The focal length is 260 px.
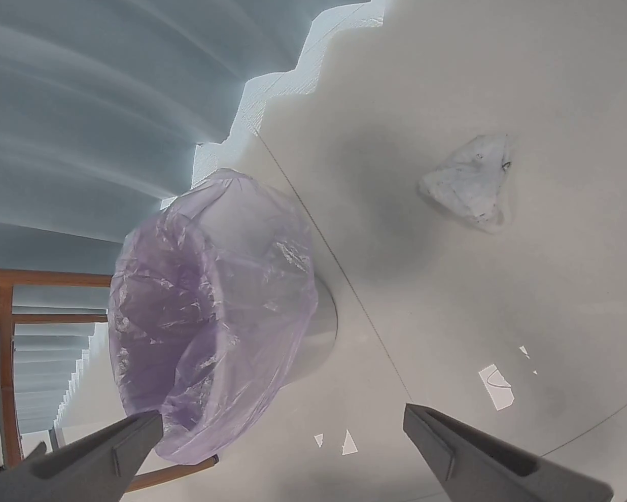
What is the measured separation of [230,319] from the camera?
172 mm

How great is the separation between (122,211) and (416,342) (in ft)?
2.27

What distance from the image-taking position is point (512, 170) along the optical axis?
27.5 cm

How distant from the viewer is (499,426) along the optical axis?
22.5 centimetres

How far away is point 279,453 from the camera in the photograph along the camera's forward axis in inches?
14.09

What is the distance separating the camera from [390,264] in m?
0.34

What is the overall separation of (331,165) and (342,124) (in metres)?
0.07

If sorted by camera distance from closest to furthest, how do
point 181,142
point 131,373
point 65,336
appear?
point 131,373 → point 181,142 → point 65,336

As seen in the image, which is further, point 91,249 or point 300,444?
point 91,249

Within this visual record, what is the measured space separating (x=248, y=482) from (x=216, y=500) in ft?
0.49

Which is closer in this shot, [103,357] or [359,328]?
[359,328]

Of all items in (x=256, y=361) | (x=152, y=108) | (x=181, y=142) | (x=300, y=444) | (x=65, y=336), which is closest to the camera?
(x=256, y=361)

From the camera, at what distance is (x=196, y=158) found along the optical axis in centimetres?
58.4

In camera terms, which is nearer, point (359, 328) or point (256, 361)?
point (256, 361)

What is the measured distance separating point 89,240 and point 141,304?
522 mm

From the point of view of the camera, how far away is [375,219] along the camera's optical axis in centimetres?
36.3

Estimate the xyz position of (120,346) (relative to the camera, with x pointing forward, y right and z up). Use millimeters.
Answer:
(254, -235, -112)

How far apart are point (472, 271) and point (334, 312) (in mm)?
194

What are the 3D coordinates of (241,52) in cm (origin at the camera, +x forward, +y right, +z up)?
(44.8, -13.1, 39.7)

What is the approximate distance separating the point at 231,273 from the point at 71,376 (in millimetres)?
1632

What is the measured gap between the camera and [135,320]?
276 millimetres

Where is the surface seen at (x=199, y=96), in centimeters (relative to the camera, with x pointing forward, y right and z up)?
(44.3, -21.0, 30.3)

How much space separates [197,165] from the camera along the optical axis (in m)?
0.59
